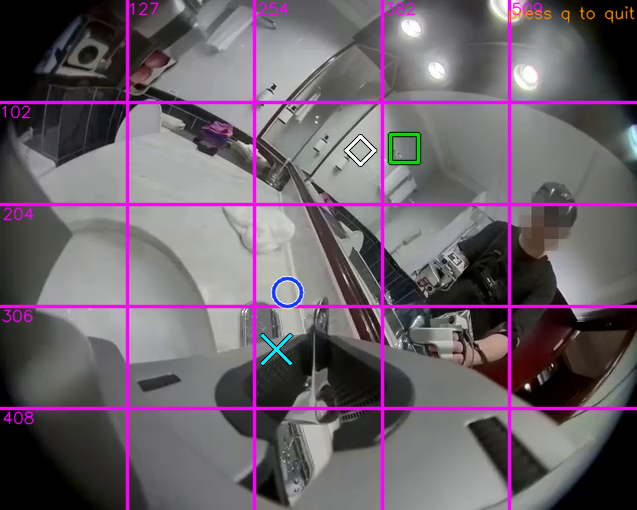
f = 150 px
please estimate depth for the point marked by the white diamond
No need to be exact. About 44 inches
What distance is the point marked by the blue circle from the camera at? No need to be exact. About 12 inches
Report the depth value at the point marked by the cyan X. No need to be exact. About 3 inches
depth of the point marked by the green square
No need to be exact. About 45 inches
